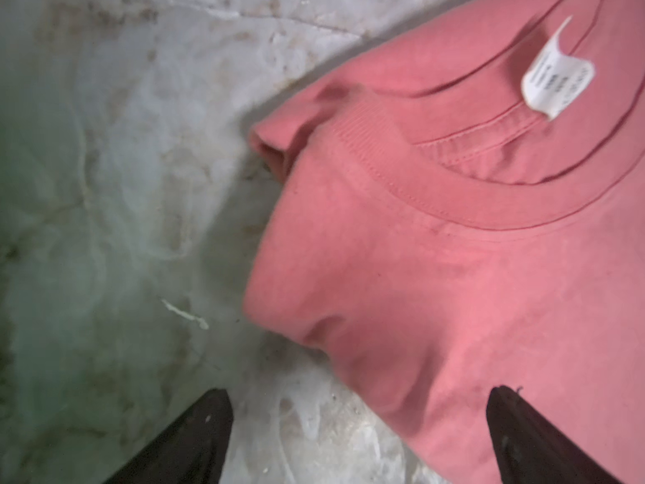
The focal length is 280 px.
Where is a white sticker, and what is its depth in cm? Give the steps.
Position in the image: (560, 75)
Opposite edges: (539, 53), (583, 89)
Size in the image = √((583 − 539)² + (89 − 53)²) = 57 px
True size ≈ 2.3 cm
Distance = focal length × true size ÷ size in the image = 280 × 2.3 ÷ 57 = 11.3 cm
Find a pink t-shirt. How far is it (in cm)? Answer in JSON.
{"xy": [488, 246], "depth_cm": 12.0}
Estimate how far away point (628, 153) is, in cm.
14.1
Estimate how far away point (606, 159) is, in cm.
13.7
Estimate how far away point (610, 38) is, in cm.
13.3
